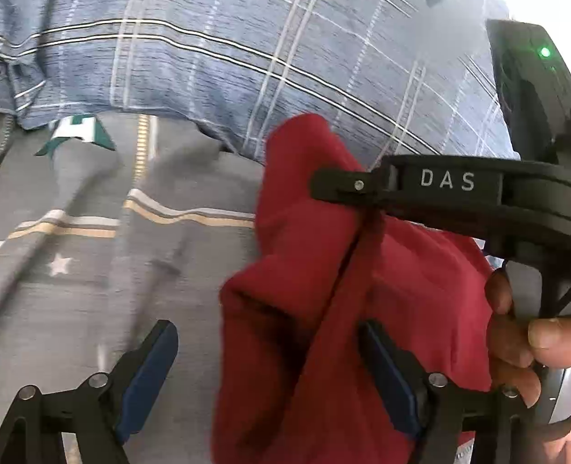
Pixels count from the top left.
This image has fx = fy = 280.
Q1. closer to camera: the point at (73, 187) or the bare bedsheet seen at (56, 315)?
[A] the point at (73, 187)
[B] the bare bedsheet seen at (56, 315)
A1. B

Q2. How much more remote from the camera is the point at (192, 445) than the point at (121, 396)?
[A] 0.08 metres
[B] 0.02 metres
[C] 0.04 metres
[D] 0.01 metres
A2. C

Q3. Measure the straight-line distance from the bare bedsheet seen at (56, 315) to the point at (88, 350).
[A] 0.01 metres
[B] 0.03 metres
[C] 0.05 metres
A3. B

Q4. distance from camera to the point at (247, 75)?
[A] 0.12 metres
[B] 0.23 metres
[C] 0.44 metres
A4. B

